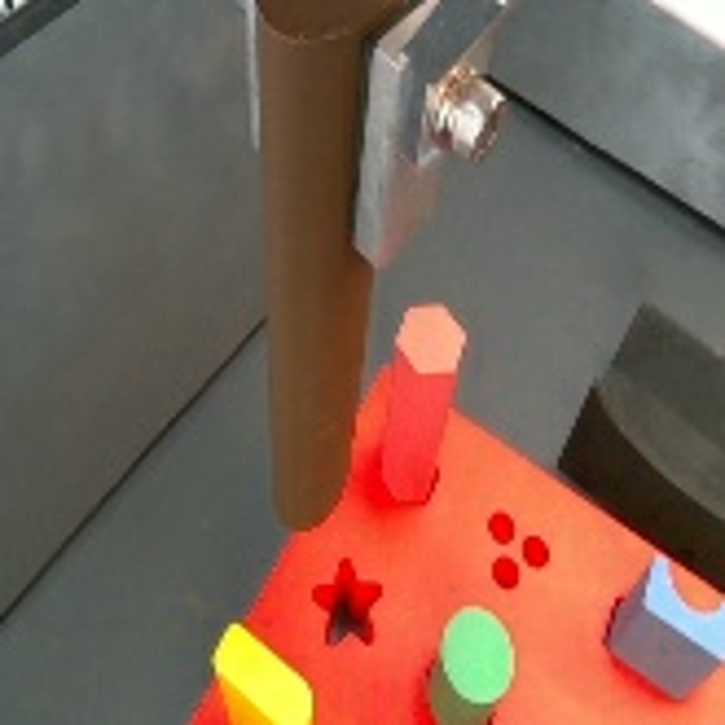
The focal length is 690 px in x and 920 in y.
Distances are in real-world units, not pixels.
The distance separating the spot at (507, 199) and the spot at (551, 50) is roughly 120 mm.
The camera is separated from the spot at (305, 692) by 258 mm.
The camera sees the spot at (507, 199) at a depth of 588 mm.
In this image, the depth of the spot at (235, 665) is roughly 261 mm.
The actual distance between the spot at (652, 516) and the spot at (305, 692) is close to 270 mm.
